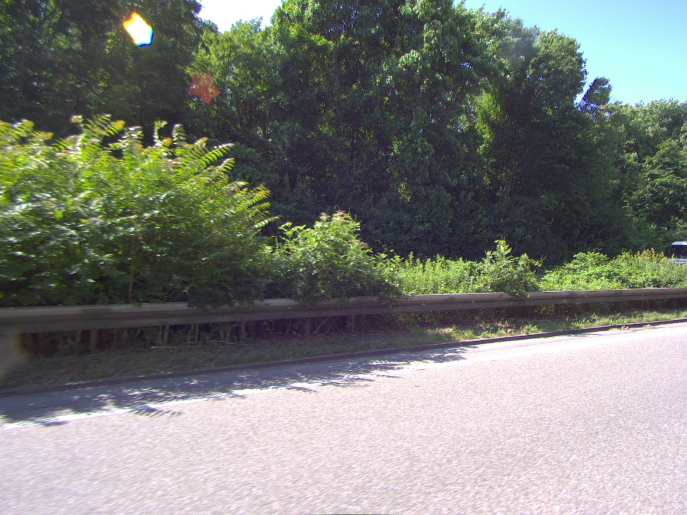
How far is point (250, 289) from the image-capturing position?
6.31 metres

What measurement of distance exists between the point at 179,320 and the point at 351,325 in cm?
302

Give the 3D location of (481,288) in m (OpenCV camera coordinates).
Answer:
(3.05, 0.65, 9.28)

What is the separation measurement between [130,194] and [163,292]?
1.52 meters

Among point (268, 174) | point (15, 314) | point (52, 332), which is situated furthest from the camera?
point (268, 174)

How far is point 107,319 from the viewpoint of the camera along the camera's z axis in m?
5.56

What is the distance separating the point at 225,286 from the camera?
247 inches

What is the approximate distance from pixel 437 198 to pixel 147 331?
25301 millimetres

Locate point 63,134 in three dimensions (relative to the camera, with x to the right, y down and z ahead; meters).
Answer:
(-4.37, -1.85, 6.74)

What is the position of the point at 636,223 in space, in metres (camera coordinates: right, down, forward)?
(31.81, -3.57, 45.09)

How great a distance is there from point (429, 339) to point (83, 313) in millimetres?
5273

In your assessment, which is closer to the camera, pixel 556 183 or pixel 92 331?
pixel 92 331

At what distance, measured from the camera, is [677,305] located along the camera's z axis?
1307cm

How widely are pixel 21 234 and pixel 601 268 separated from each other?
13.6 meters

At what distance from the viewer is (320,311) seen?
6.99 metres

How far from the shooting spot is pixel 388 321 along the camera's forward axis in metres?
8.38

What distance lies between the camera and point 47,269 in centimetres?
523

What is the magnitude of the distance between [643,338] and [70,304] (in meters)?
9.86

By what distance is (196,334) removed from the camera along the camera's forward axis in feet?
20.8

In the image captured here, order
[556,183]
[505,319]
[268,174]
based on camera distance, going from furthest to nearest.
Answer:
[556,183], [268,174], [505,319]

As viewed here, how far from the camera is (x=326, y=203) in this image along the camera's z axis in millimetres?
28398

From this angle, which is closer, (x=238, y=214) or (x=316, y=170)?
(x=238, y=214)

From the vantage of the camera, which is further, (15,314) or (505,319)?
(505,319)
